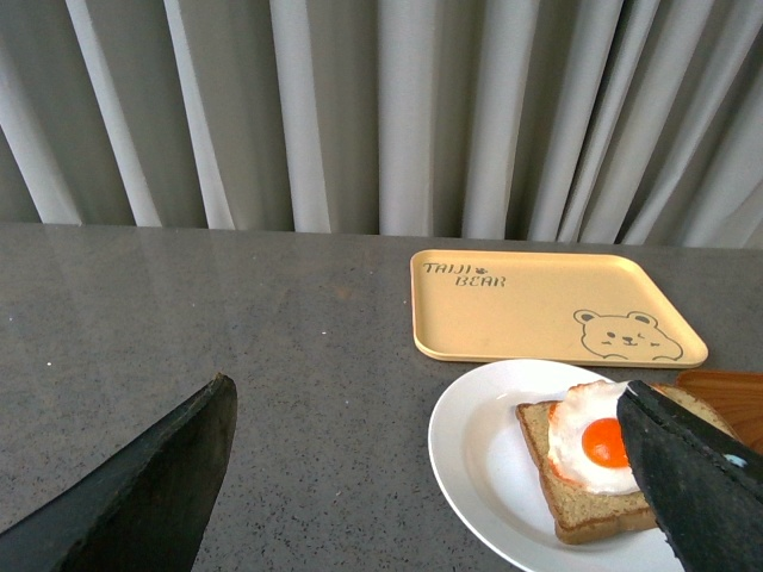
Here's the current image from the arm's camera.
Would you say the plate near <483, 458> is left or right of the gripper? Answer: right
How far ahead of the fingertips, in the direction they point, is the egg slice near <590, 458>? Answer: around 14.6 centimeters
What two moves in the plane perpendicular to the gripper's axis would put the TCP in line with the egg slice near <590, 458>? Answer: right by 13.5 centimeters, down by 19.1 centimeters
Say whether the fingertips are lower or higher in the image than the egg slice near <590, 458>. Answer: higher
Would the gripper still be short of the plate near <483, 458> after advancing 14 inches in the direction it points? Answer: no
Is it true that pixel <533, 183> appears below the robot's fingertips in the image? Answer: no
